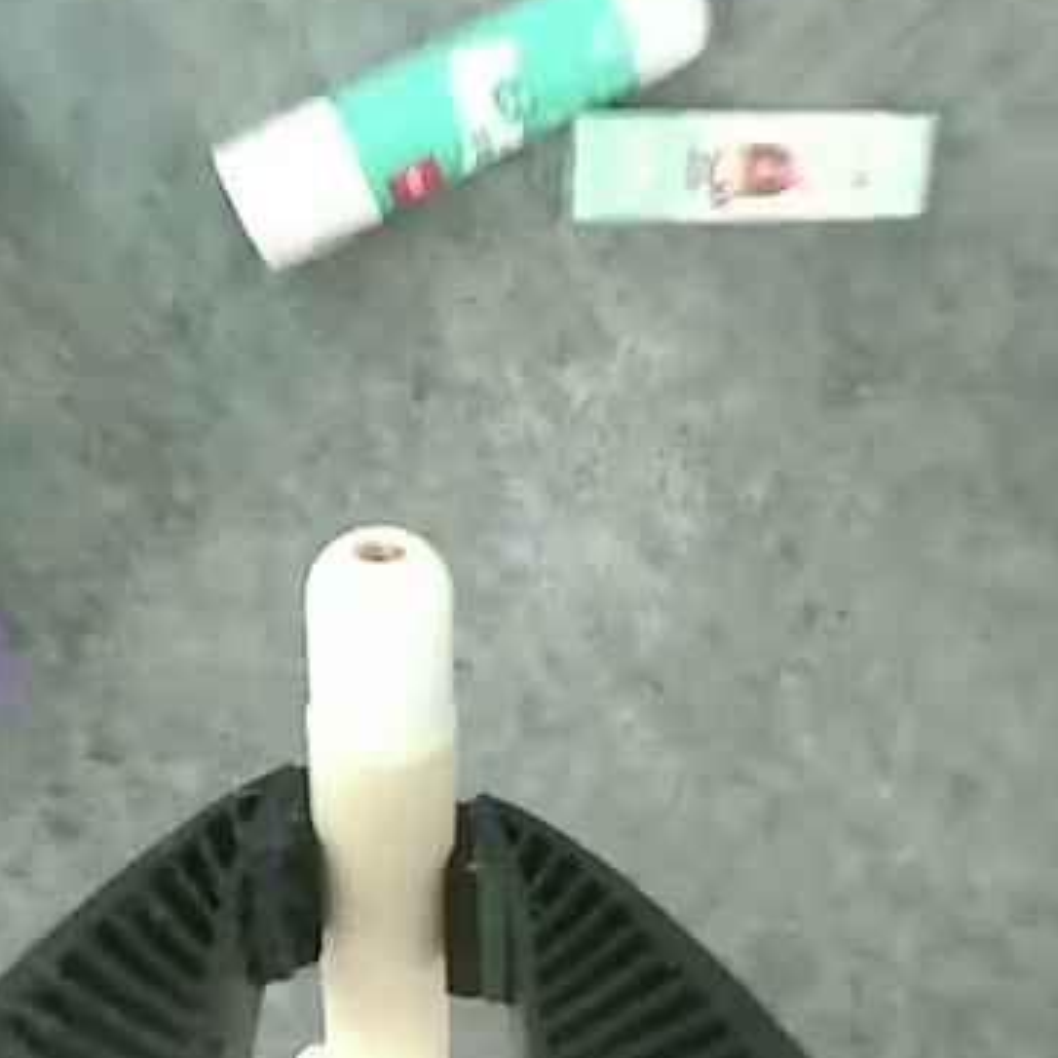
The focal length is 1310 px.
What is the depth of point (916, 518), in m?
0.248
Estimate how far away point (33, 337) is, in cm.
23.4
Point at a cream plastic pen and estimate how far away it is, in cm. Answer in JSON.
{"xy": [378, 594], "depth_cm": 11.4}
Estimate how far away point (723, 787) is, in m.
0.258
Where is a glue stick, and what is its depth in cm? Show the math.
Position in the image: (325, 170)
Edges: (443, 40), (501, 157)
Size in the image = sqrt((501 - 443)^2 + (157 - 40)^2) = 131 px
Real size ≈ 2.0 cm
Distance from the camera = focal length * real size / size in the image = 1310 * 2.0 / 131 = 20.0 cm
